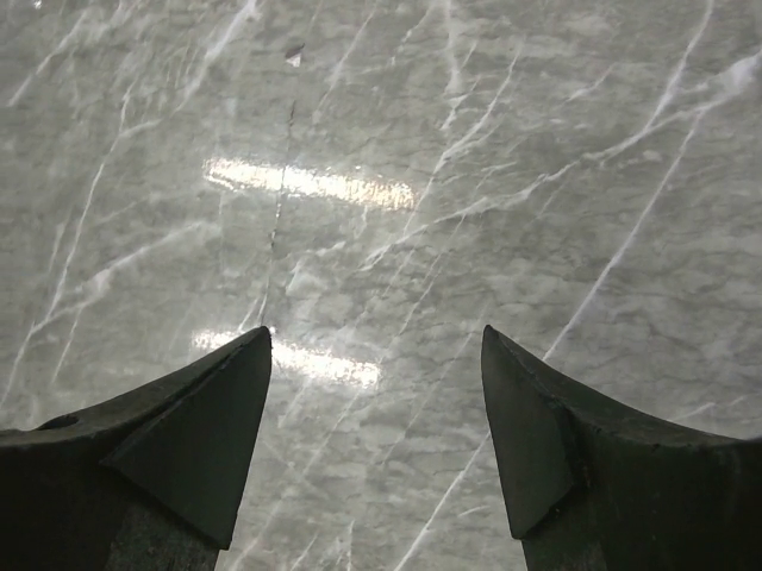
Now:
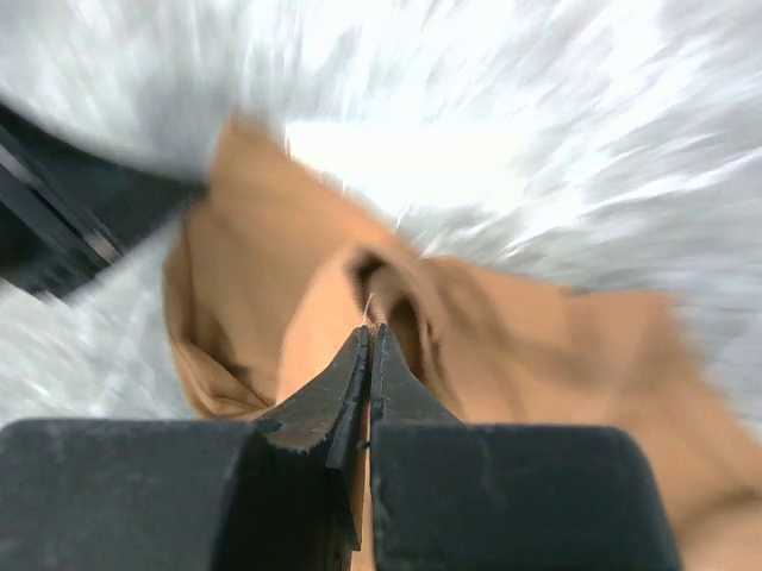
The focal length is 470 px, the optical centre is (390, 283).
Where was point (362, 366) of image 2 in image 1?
on the gripper
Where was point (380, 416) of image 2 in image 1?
on the gripper
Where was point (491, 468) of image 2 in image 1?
on the gripper
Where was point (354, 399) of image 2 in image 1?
on the gripper
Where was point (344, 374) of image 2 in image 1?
on the gripper
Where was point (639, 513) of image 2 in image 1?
on the gripper
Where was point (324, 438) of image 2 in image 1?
on the gripper
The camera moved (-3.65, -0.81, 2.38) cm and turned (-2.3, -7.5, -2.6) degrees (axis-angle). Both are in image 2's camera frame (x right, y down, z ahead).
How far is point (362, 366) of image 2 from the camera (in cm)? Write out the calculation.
Same point in image 1: it moves with the camera, so can't triangulate
Estimated depth: about 11.0 cm
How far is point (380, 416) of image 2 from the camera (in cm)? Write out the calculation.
Same point in image 1: it moves with the camera, so can't triangulate
Estimated depth: about 8.1 cm
